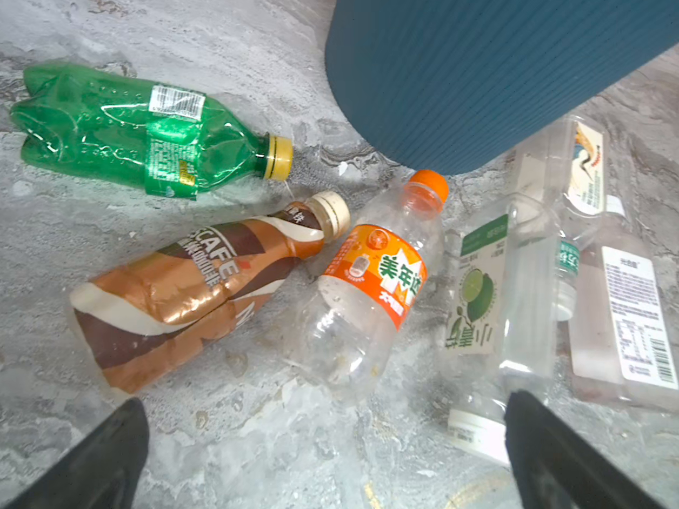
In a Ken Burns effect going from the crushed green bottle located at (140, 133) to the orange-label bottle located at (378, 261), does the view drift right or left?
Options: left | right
right
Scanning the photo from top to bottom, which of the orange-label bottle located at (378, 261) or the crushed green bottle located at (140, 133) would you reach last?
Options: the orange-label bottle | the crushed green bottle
the orange-label bottle
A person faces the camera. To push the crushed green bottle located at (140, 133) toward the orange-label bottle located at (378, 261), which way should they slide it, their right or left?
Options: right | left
left
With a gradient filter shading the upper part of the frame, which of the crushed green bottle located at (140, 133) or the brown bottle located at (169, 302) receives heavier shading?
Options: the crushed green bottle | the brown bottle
the crushed green bottle
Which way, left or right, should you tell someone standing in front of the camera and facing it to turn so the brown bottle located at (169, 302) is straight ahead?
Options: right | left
right
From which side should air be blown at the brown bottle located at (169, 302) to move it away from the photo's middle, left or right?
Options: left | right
right
